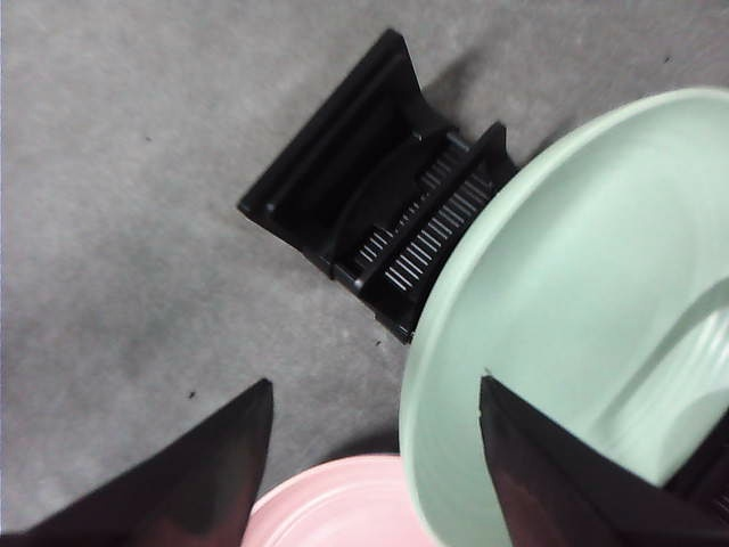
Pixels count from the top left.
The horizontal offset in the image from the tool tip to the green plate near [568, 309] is 7.8 centimeters right.
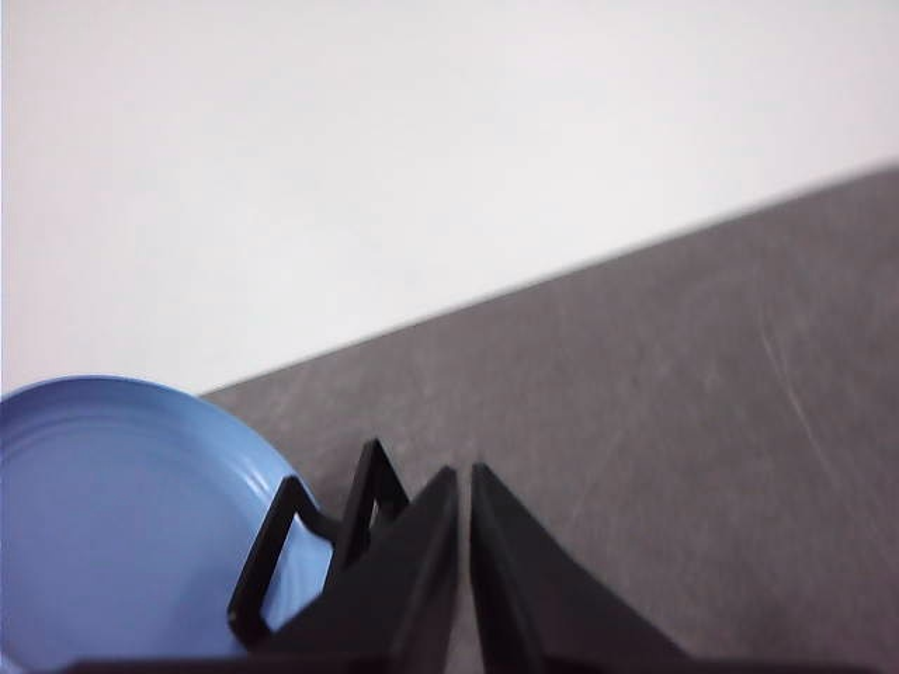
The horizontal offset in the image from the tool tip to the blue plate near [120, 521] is 17.8 centimeters left.
